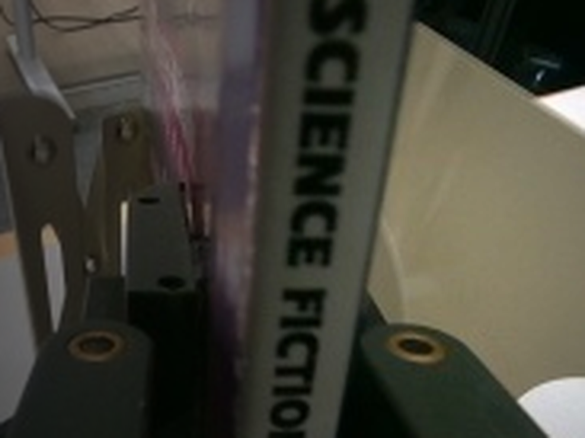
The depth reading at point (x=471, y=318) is 11.1 in.
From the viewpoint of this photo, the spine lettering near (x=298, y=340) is 2.4 in away.
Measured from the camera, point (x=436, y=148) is 11.1 in away.
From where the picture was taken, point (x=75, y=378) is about 2.7 in away.
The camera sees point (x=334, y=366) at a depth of 2.5 in.
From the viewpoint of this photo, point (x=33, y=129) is 7.8 in away.
